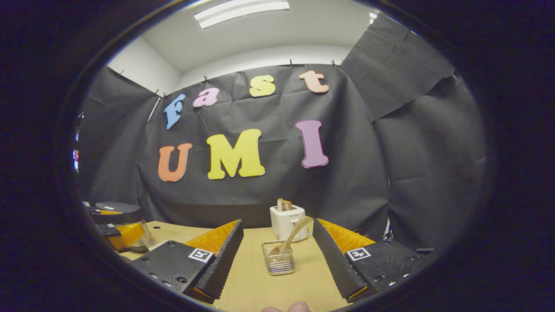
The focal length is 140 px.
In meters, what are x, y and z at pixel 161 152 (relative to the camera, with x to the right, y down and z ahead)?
(-0.871, -0.144, 0.825)

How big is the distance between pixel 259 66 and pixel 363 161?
1.324m

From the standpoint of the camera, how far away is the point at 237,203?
0.745 m

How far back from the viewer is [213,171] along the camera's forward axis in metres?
0.789

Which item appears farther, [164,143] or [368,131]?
[164,143]

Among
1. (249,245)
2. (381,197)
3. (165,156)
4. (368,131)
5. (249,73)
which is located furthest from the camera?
(249,73)

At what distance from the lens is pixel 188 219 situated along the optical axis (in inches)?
29.12

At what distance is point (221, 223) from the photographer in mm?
743

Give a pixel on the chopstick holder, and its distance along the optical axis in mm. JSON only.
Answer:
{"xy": [278, 262], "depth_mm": 270}

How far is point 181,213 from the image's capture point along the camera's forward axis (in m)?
0.742

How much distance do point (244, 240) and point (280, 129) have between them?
69.8cm

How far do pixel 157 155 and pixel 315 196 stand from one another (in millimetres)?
1177

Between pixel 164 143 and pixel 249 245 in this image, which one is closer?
pixel 249 245

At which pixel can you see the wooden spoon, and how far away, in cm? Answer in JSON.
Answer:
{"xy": [292, 236], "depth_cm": 31.7}

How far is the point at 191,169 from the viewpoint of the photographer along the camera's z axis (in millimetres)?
799

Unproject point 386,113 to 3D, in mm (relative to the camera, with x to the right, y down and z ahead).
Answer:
(669, -376, 598)

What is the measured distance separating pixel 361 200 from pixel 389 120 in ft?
1.851

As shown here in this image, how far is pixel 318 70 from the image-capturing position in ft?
3.045

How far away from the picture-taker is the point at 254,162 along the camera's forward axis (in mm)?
774
